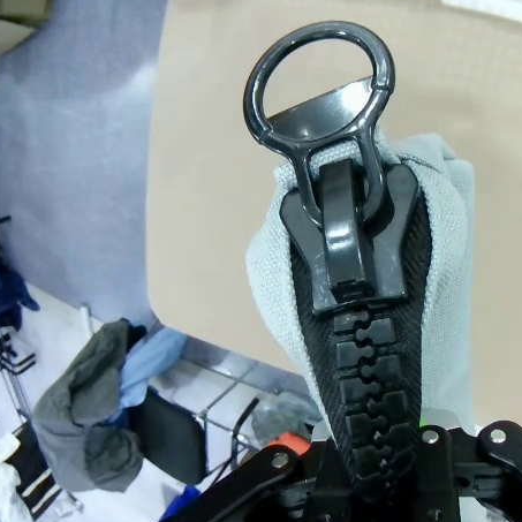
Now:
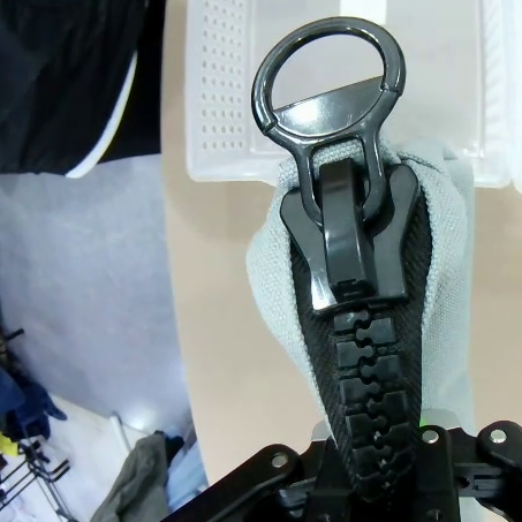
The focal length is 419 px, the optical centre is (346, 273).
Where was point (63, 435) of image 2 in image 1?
[34, 327]
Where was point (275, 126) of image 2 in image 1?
moved
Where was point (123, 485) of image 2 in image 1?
[81, 363]
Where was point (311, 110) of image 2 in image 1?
moved
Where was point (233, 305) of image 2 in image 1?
[200, 103]
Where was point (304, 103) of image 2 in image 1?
moved
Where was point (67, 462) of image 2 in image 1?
[33, 356]
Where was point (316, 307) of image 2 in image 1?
moved
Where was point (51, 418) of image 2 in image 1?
[24, 309]
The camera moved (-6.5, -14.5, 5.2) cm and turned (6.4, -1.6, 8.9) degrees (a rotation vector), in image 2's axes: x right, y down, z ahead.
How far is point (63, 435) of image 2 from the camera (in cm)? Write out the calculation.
In image 1: (34, 327)
Lens distortion: too large to triangulate
Depth: about 216.1 cm
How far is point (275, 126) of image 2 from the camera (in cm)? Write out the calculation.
In image 1: it moved, so can't triangulate
Depth: about 10.1 cm
